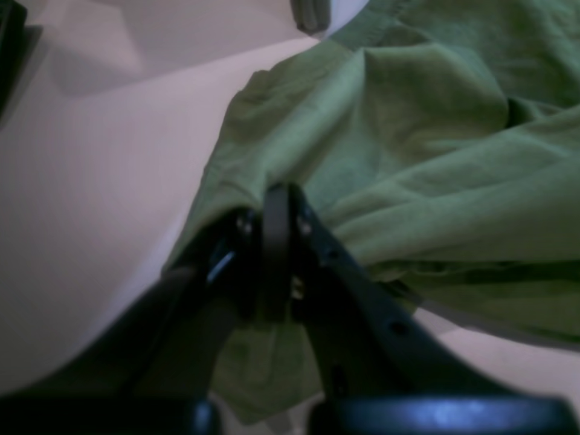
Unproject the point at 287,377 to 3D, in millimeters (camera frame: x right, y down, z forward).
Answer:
(-1, 76, 155)

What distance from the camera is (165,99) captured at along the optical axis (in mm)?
258

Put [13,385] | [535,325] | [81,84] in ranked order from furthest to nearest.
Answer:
[81,84], [13,385], [535,325]

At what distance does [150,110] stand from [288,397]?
230mm

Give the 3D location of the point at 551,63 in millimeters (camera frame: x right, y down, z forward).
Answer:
(128, -76, 169)

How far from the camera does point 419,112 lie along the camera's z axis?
175mm

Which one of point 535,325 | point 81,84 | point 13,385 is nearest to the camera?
point 535,325

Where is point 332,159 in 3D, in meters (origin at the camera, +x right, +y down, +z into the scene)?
(0.021, -0.029, 0.166)

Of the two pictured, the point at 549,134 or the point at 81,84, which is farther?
the point at 81,84

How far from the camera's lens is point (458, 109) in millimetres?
170

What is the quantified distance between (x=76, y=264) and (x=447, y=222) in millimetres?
242

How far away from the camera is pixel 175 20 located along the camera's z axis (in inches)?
11.23

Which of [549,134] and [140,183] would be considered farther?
[140,183]

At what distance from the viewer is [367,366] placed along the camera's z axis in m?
0.06

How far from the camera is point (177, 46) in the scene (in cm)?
27.4

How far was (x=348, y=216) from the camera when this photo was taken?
158 mm

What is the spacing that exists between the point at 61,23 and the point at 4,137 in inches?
5.43

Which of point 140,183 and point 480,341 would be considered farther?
point 140,183

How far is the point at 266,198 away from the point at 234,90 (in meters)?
0.16

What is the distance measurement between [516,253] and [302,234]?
100 millimetres

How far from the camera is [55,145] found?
0.28 m

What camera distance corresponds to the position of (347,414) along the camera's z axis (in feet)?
0.12
